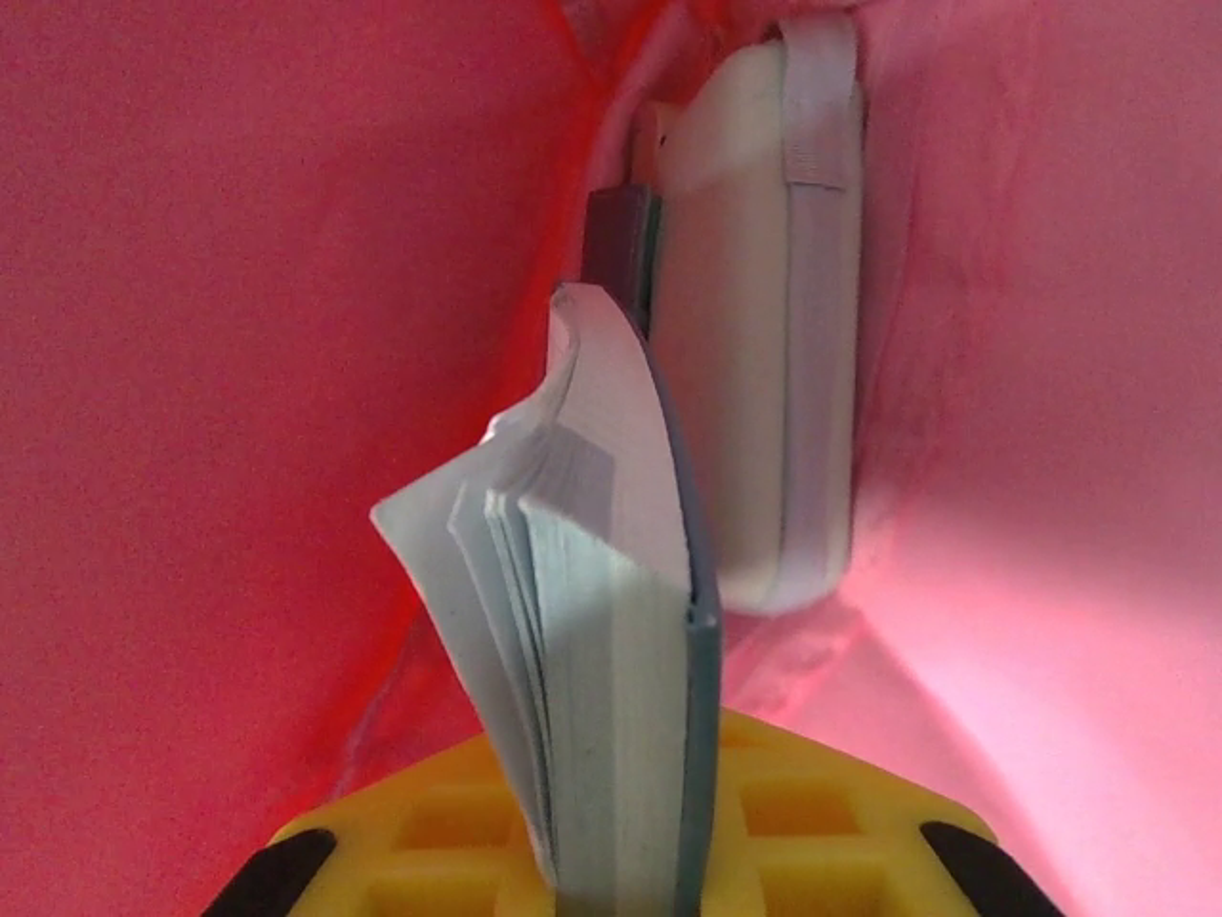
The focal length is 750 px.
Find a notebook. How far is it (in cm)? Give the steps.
Location: (554, 549)
Opposite edges: (460, 678), (709, 560)
Apparent span = √((709 − 460)² + (678 − 560)²) = 276 px
Real span ≈ 2.2 cm
Depth = focal length × real span ÷ apparent span = 750 × 2.2 ÷ 276 = 6.0 cm
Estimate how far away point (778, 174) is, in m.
0.13
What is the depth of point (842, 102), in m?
0.13
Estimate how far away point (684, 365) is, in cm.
13.7
